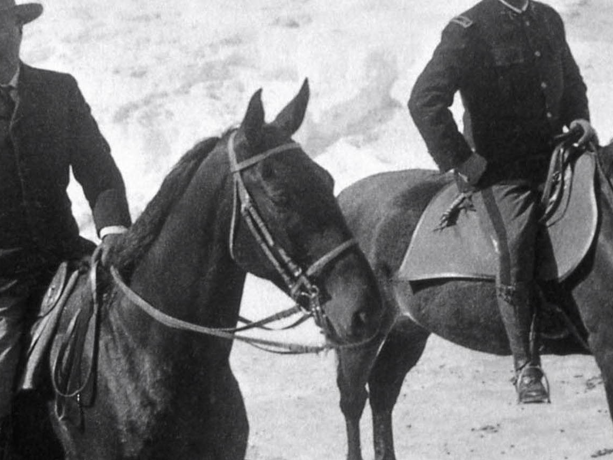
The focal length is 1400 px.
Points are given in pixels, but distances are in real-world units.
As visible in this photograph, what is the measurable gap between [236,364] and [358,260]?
7.42m

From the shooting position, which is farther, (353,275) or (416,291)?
(416,291)

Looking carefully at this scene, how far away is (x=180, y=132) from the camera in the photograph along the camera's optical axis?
1398cm

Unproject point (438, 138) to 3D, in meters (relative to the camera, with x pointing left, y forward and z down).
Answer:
(-0.70, 7.47, -0.49)

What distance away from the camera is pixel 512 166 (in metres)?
7.51

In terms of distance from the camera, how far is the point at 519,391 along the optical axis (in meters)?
7.32

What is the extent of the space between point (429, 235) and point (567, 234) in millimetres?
998

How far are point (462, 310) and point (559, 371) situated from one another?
10.8 ft

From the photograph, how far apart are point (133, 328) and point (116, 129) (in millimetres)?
9408

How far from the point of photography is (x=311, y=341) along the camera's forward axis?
11.8 metres

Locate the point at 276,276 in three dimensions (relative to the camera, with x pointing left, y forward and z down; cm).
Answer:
(10, 444, 15)

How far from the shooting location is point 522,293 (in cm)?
724

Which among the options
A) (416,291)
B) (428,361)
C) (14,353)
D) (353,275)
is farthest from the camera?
(428,361)

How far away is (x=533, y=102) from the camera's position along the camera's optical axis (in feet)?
24.7

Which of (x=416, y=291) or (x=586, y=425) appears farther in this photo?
(x=586, y=425)

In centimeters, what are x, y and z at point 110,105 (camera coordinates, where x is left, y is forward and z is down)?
(199, 1428, -126)

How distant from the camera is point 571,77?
7.75 meters

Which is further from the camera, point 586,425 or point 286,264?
point 586,425

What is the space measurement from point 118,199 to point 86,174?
16 cm

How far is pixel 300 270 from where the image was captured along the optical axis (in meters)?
4.32

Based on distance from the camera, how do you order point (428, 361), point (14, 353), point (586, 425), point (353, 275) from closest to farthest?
1. point (353, 275)
2. point (14, 353)
3. point (586, 425)
4. point (428, 361)

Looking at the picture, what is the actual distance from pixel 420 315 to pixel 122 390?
3.61 metres

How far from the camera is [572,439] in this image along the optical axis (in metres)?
9.26
